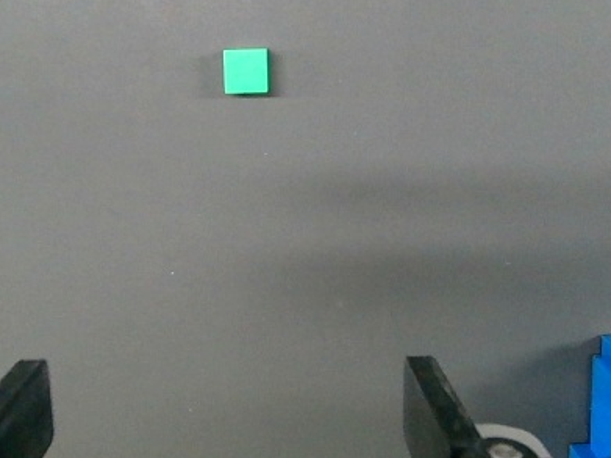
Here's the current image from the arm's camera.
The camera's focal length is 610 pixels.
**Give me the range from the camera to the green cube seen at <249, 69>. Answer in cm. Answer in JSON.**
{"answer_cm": 49.5}

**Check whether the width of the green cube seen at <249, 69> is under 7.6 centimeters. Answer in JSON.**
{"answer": true}

